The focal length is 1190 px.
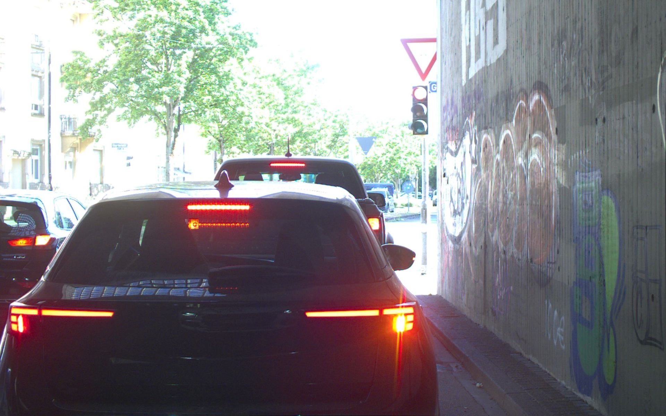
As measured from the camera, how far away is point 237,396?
4.28 m

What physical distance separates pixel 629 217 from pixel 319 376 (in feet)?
10.3

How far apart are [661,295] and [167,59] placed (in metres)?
55.4

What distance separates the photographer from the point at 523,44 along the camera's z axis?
10329mm

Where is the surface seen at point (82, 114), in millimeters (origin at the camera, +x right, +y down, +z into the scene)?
(-13375, -4767, 63970)

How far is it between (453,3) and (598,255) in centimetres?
818

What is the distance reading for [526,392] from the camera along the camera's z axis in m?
8.40

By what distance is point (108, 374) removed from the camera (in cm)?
427

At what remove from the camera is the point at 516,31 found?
10.6 m

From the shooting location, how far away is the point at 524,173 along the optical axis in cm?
1028

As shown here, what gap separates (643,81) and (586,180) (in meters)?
1.43

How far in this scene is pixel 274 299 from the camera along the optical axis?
4369 mm

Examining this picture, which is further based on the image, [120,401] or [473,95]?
[473,95]

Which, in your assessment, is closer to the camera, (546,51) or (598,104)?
(598,104)

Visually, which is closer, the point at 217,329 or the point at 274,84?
the point at 217,329

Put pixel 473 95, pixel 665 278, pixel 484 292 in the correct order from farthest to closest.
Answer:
pixel 473 95
pixel 484 292
pixel 665 278

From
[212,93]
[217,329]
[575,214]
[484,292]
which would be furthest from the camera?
[212,93]

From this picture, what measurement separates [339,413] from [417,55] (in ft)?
50.8

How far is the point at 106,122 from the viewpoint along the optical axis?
58.3 meters

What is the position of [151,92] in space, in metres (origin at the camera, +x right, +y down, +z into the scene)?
(-8.12, -5.00, 53.81)

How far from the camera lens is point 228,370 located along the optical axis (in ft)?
14.1

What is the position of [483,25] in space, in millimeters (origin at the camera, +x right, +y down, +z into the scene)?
(1620, -1885, 12647)

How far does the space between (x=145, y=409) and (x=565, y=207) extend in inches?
197
